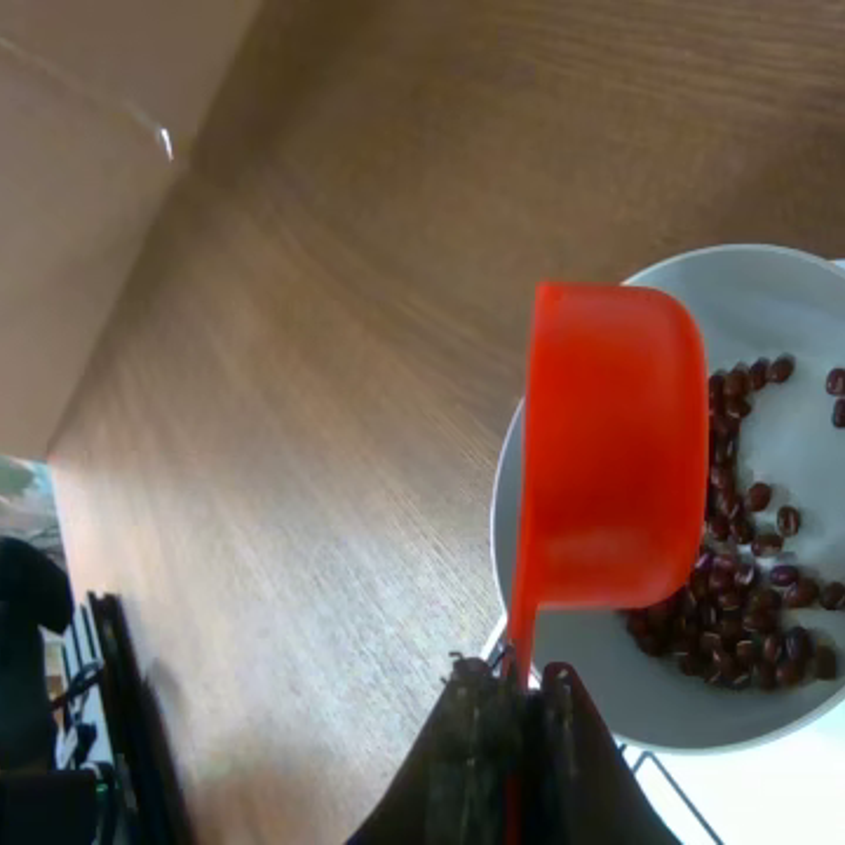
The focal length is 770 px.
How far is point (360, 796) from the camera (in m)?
0.35
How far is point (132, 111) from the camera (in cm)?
78.4
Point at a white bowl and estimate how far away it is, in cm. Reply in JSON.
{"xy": [773, 303], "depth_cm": 19.5}
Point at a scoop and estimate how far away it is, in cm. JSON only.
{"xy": [616, 395], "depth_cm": 10.9}
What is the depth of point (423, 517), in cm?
37.6
